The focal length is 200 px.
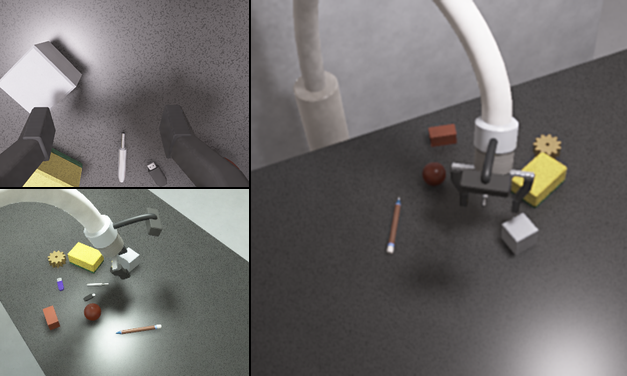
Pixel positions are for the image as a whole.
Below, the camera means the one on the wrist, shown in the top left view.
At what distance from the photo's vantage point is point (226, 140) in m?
0.227

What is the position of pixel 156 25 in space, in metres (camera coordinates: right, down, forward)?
(0.028, -0.061, 0.181)

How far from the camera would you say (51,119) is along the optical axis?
0.422 feet

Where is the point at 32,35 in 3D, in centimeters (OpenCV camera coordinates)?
(-8.2, -5.2, 17.4)

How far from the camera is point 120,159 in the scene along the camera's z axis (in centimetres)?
21.4

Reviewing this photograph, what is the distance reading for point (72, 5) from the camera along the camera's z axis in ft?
0.556

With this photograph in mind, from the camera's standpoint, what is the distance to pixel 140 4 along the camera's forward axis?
0.175 m

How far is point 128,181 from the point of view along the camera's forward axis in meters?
0.234

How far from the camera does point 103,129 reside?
210mm

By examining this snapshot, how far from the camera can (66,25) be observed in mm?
174

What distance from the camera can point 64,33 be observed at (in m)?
0.176
